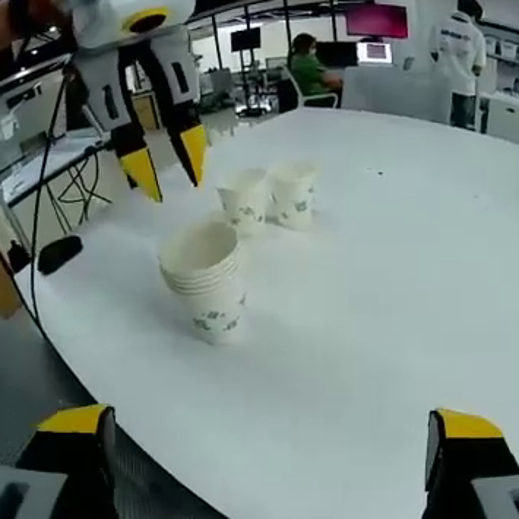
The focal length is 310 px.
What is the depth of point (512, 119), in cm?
172.9
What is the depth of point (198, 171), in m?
0.228
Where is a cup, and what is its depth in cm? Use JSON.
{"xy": [243, 196], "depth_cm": 40.1}
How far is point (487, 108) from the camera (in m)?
1.801
